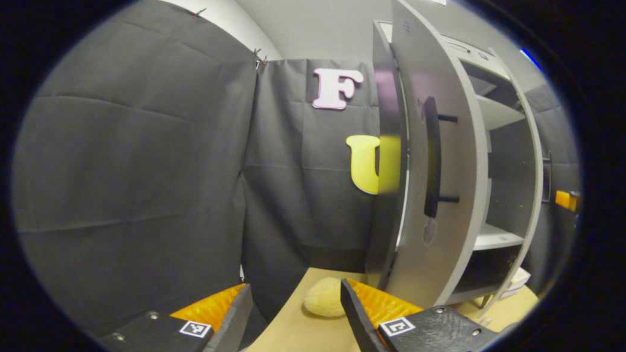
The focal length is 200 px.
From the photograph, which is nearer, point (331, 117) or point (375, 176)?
point (375, 176)

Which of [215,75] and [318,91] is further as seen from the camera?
[318,91]

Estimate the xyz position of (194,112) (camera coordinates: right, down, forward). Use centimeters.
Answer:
(-46.5, -30.1, 62.2)

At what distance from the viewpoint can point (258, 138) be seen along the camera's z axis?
0.95m

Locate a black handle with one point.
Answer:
[431, 161]

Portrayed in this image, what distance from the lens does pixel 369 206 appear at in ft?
2.85

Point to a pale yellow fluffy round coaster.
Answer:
(321, 297)

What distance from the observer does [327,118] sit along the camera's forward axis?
96.1 cm

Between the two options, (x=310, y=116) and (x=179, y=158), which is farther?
(x=310, y=116)

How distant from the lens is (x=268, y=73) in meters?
1.05

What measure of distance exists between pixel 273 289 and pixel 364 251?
22.97 inches

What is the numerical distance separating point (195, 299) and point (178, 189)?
53.1 centimetres

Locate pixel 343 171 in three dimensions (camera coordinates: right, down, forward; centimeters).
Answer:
(14.6, -2.3, 89.8)

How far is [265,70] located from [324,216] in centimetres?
108.6

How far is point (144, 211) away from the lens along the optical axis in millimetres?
417

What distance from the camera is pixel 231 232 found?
797 millimetres

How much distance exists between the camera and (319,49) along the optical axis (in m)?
2.56

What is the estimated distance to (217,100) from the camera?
2.443ft

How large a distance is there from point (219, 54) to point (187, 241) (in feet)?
3.38
